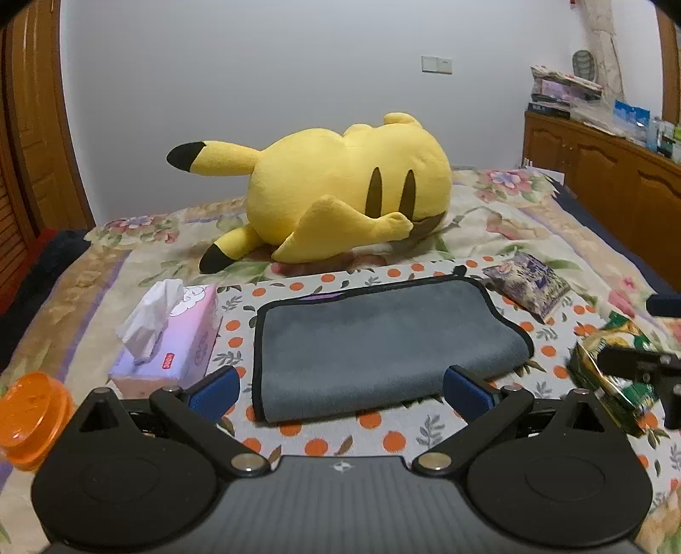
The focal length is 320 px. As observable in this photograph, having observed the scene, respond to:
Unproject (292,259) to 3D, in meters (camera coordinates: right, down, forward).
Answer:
(-0.085, -0.057, 0.521)

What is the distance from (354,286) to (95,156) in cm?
171.2

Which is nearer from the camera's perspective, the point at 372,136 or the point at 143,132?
the point at 372,136

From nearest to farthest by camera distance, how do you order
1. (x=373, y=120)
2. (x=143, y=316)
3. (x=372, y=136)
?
(x=143, y=316), (x=372, y=136), (x=373, y=120)

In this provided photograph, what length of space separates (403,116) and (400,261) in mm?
296

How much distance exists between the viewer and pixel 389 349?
1.097 feet

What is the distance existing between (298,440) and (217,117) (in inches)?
59.70

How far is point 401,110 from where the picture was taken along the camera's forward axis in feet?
4.54

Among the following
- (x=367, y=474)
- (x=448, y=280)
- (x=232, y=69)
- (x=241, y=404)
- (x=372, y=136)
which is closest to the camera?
(x=367, y=474)

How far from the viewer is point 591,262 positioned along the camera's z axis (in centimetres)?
51.5

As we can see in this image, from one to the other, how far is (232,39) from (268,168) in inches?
46.85

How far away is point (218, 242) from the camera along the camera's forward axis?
0.56 m

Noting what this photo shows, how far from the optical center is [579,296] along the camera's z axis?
40.3 cm

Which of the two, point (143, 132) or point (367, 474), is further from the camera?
point (143, 132)

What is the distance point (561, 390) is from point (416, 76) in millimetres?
1565

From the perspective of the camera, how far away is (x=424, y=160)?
50.2 cm

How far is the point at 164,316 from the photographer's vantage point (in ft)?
0.98

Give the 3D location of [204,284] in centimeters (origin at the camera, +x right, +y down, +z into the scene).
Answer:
(-24.6, -1.8, 52.2)

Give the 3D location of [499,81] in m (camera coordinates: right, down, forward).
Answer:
(0.864, -1.178, 1.303)

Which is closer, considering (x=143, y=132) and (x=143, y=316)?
(x=143, y=316)

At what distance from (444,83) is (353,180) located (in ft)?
4.28

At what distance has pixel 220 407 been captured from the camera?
120 mm

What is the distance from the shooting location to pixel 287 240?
489mm
